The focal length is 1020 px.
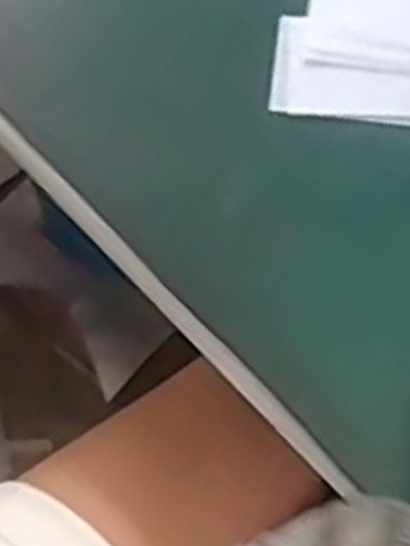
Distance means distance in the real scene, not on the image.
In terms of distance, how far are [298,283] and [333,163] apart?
1.94 inches

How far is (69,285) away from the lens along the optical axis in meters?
1.095

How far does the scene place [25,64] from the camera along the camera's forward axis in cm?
40.9

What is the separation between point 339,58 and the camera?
407mm

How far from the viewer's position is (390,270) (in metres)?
0.387

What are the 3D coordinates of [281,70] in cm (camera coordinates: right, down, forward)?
(3.0, -8.0, 40.5)

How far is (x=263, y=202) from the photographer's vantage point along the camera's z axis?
39.4 cm

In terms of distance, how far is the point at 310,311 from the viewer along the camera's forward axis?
387 mm

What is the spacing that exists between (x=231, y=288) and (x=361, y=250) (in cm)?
5.2

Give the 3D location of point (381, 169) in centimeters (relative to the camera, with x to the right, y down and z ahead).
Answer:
(6.8, -4.0, 39.5)

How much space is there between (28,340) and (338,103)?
744mm

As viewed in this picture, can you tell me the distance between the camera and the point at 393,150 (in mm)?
396

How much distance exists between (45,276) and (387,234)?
2.467 ft

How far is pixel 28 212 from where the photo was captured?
43.86 inches

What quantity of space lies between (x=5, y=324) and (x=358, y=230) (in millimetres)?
762

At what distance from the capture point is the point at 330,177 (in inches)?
15.56

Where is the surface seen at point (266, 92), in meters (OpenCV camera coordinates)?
(0.024, -0.071, 0.403)

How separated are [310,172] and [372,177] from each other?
0.024m
